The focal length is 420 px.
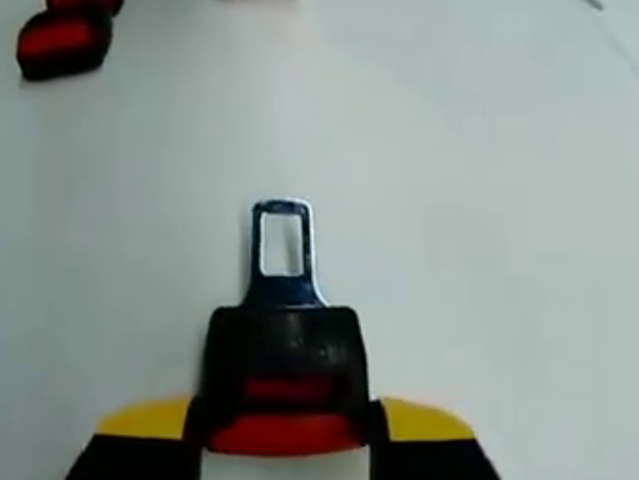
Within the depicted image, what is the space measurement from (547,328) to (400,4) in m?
0.223

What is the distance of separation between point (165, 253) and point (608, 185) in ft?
0.802

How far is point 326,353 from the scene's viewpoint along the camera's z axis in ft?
0.395

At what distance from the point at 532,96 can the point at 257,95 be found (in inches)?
6.70

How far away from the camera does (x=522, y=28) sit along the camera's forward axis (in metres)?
0.267

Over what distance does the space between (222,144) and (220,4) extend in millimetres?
118

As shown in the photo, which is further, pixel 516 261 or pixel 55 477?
pixel 516 261

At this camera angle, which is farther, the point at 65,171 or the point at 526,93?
the point at 526,93

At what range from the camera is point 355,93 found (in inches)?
8.00

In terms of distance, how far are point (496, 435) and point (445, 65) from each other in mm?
198

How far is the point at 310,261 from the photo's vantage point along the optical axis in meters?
0.151

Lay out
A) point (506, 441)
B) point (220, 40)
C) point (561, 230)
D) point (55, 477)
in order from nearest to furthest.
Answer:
point (55, 477), point (506, 441), point (561, 230), point (220, 40)

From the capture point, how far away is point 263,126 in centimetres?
18.5

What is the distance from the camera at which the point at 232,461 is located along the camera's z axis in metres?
0.124

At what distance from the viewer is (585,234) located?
18.6 centimetres

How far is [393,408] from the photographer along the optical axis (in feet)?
0.337

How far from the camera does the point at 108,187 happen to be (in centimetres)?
16.1

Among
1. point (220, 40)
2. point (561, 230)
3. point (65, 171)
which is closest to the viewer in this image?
point (65, 171)

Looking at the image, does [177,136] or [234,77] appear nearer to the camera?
[177,136]

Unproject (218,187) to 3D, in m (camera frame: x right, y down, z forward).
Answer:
(-0.042, -0.022, 0.168)

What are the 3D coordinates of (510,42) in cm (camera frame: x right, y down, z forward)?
(14.2, -13.9, 25.3)

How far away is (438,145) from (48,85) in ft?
0.697

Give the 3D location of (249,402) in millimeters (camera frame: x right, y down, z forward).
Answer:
(-19, 46, 109)
